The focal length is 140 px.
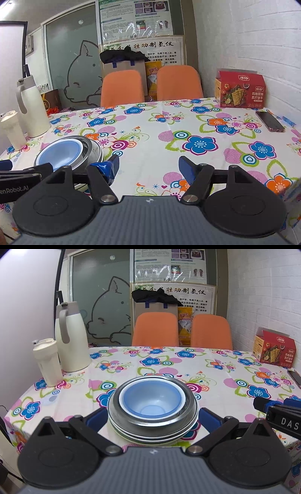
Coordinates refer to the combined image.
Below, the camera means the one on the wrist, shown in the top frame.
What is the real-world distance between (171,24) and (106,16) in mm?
737

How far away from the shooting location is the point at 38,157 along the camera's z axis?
0.22 metres

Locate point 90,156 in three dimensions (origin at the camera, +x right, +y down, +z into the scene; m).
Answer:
(-0.112, 0.061, 0.241)

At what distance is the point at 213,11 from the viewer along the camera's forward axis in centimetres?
75.0

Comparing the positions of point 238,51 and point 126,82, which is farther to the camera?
point 126,82

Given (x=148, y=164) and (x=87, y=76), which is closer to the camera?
(x=148, y=164)

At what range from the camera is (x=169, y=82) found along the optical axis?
3.504 ft

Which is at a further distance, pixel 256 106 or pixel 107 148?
pixel 256 106

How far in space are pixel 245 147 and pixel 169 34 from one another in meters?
1.40

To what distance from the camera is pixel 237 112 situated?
0.48 meters

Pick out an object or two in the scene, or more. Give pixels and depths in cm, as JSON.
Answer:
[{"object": "red cracker box", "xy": [242, 90], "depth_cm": 48.8}, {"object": "phone", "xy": [270, 121], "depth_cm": 36.5}]

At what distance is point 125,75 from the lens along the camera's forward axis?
1049 mm

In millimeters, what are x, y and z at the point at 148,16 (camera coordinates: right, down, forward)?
(-26, -1144, 1188)

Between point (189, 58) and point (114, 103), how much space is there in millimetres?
953

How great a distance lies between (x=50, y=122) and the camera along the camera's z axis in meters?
0.58

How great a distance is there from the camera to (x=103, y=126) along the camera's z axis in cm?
49.1

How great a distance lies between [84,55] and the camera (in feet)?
4.62

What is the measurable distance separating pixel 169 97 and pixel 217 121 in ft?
2.23
